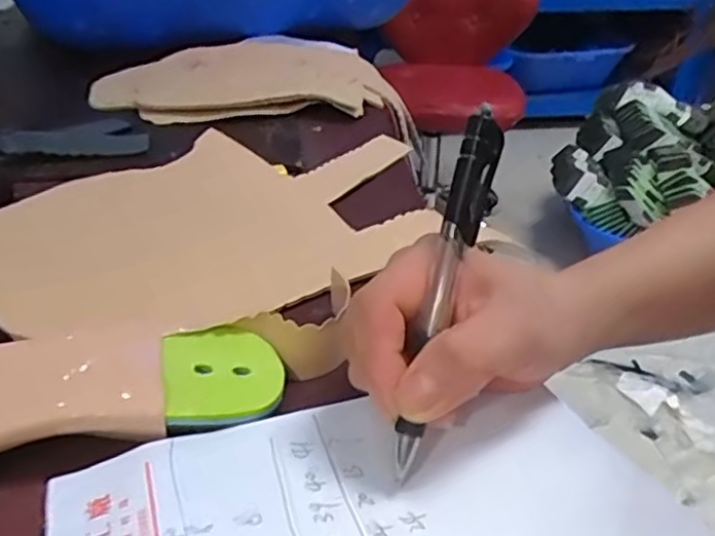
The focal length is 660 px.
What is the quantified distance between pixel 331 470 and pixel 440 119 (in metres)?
1.43

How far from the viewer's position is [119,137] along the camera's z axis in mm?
518

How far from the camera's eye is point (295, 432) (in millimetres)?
271

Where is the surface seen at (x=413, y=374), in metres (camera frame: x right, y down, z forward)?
(0.020, 0.038, 0.234)

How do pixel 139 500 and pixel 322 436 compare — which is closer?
pixel 139 500

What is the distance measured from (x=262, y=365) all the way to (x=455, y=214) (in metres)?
0.11

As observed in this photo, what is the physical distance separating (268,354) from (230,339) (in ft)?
0.06

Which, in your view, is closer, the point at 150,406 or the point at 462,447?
the point at 462,447

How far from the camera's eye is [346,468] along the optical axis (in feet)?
0.84

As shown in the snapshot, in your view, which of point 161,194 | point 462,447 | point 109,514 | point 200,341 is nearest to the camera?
point 109,514

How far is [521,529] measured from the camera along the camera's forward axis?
9.19 inches

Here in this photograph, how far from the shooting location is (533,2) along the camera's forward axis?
1.58 metres

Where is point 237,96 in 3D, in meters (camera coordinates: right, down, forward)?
(-0.100, -0.144, 0.560)

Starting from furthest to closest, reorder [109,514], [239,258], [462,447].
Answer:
[239,258] → [462,447] → [109,514]

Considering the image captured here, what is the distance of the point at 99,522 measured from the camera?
9.16 inches

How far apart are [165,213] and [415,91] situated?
1.19 meters

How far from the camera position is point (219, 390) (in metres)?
0.28

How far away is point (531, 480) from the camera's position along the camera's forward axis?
252 millimetres

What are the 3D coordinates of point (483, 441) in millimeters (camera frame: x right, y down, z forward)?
(51, 70, 267)

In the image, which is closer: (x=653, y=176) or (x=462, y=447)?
(x=462, y=447)

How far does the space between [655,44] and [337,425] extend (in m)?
2.53

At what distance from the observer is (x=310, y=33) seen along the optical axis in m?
0.80

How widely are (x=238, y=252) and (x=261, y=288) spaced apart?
0.172 ft
